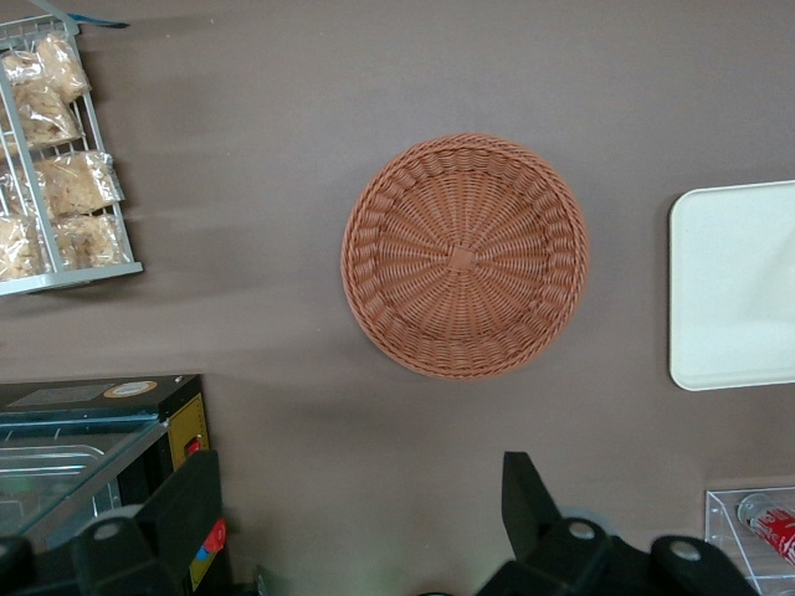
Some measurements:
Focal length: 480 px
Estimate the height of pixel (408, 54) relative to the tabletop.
0.0 in
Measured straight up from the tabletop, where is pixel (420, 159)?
1.9 in
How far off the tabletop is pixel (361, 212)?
2.2 in
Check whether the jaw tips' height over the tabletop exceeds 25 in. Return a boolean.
false
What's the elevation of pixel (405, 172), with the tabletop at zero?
1.8 in
